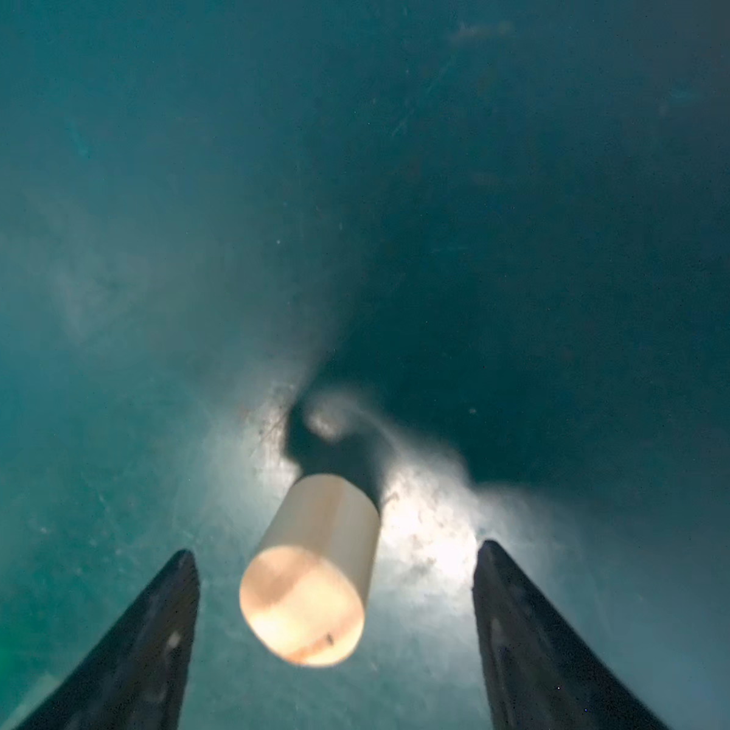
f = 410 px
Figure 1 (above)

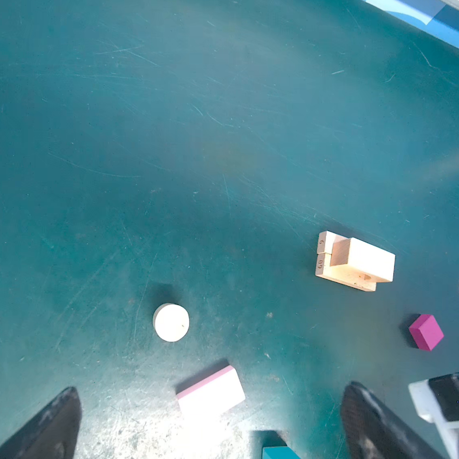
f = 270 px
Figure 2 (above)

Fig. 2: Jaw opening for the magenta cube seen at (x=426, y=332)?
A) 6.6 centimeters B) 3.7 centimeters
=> B
